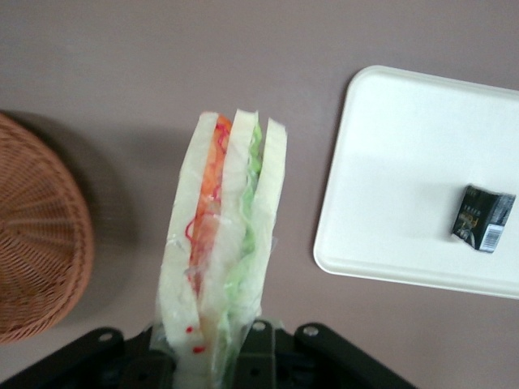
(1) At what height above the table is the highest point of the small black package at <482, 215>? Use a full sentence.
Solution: The top of the small black package at <482, 215> is 5.7 cm above the table.
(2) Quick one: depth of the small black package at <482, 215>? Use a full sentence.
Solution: The small black package at <482, 215> lies at roughly 37.1 cm from the camera.
